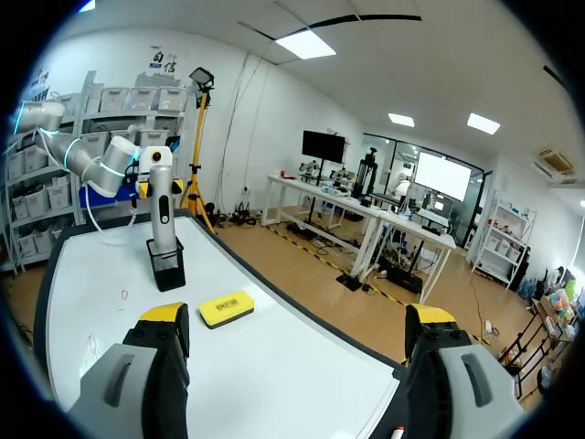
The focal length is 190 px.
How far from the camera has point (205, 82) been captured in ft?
4.222

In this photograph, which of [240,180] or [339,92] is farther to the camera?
[339,92]

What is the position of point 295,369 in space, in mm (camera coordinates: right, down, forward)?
(-2, 242, 255)

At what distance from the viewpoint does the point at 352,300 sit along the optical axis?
5.262 feet

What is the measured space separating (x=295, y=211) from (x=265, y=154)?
4.185ft

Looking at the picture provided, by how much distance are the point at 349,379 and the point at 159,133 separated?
1.951 m

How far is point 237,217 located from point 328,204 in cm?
214.1

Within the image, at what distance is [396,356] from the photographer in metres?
1.008

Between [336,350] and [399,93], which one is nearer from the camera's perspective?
[336,350]

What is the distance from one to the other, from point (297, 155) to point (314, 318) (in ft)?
11.870

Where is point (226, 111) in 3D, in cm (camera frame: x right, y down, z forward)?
(-97.7, -155.0, 220.3)

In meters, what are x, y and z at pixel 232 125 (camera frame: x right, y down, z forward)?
(-0.917, -1.390, 2.381)

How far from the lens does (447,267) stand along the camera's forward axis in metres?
2.547

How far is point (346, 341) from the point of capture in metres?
0.328

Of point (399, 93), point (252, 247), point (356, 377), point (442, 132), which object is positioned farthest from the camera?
point (442, 132)

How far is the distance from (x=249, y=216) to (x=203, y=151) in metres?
1.276

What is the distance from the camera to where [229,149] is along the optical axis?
2506mm

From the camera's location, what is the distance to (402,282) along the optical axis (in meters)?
1.902

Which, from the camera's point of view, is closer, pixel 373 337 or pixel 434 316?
pixel 434 316

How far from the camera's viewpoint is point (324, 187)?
85.60 inches

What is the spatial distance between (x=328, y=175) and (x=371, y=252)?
8.625 ft

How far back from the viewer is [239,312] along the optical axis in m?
0.328

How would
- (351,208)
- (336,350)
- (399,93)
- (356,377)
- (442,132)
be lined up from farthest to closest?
(442,132) > (399,93) > (351,208) > (336,350) > (356,377)
